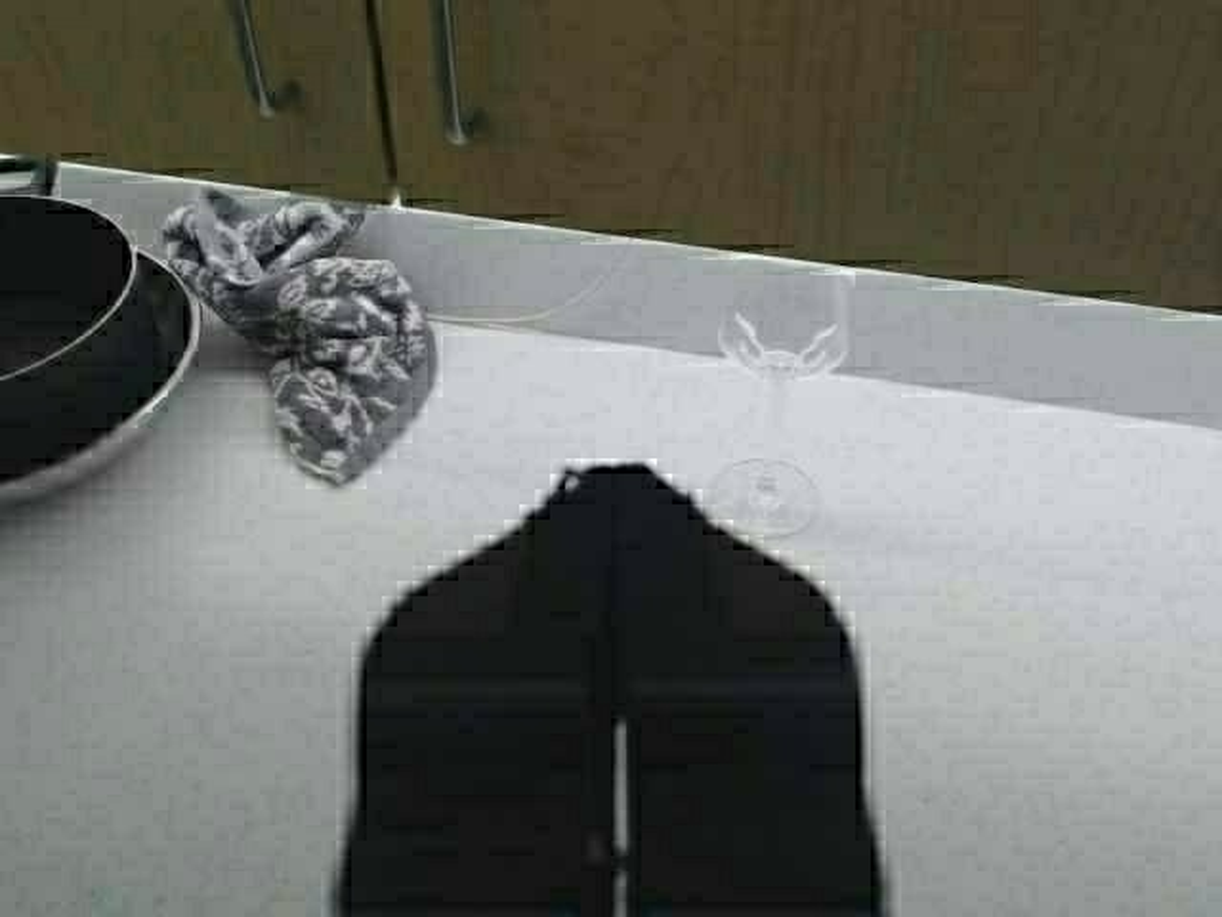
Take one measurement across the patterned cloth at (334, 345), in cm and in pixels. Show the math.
Physical size ≈ 17.7 cm
Opposite edges: (248, 211), (393, 436)
Size in the image = √((393 - 248)² + (436 - 211)²) = 268 px
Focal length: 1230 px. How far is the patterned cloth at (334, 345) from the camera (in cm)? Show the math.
Distance = focal length · physical size / size in the image = 1230 · 17.7 / 268 = 81.2 cm
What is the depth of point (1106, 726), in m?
0.676
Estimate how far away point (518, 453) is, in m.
0.812
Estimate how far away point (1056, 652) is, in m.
0.713
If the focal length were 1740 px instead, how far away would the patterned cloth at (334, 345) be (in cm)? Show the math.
Distance = focal length · physical size / size in the image = 1740 · 17.7 / 268 = 114.9 cm
